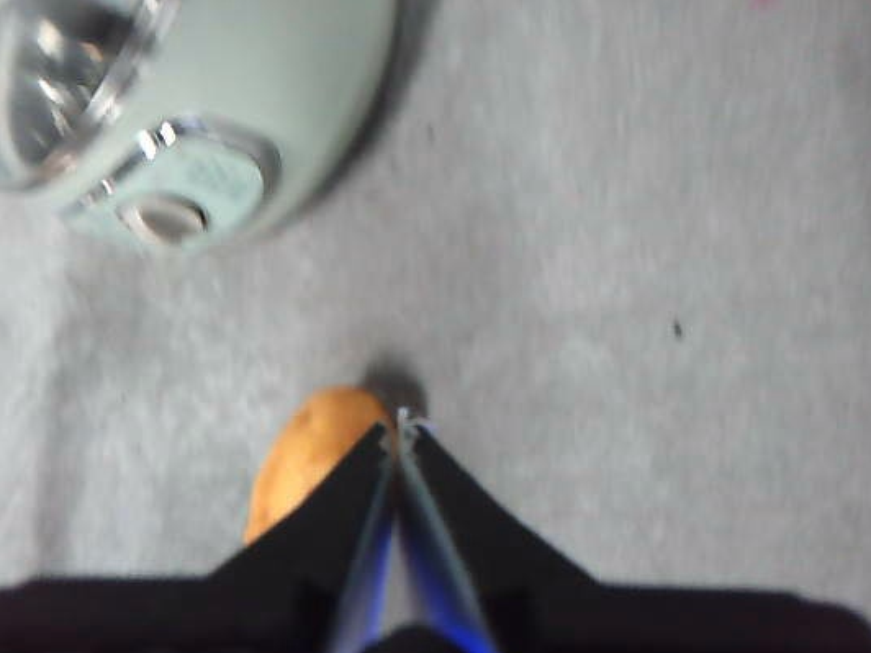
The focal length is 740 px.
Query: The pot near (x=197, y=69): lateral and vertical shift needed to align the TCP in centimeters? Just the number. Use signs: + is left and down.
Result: (+8.8, -4.8)
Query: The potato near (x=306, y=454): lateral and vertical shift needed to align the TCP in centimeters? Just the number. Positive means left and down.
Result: (+4.2, +10.8)
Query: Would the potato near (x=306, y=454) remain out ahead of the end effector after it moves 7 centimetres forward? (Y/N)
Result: Y
